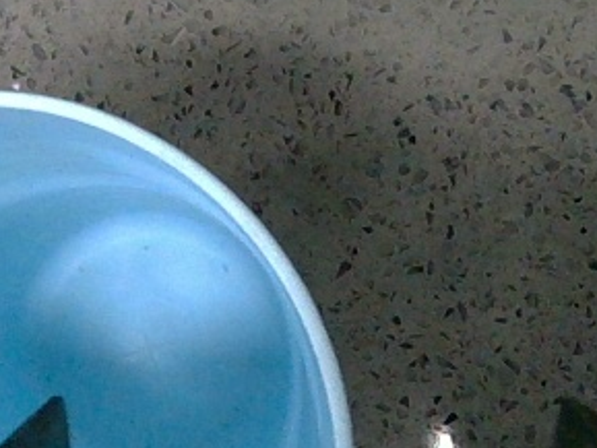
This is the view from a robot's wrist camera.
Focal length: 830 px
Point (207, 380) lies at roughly sixteen centimetres from the camera.
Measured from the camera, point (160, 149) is eight centimetres away.
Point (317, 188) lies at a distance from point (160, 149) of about eight centimetres.
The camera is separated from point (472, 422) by sixteen centimetres.
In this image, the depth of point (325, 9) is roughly sixteen centimetres.
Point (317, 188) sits sixteen centimetres from the camera.
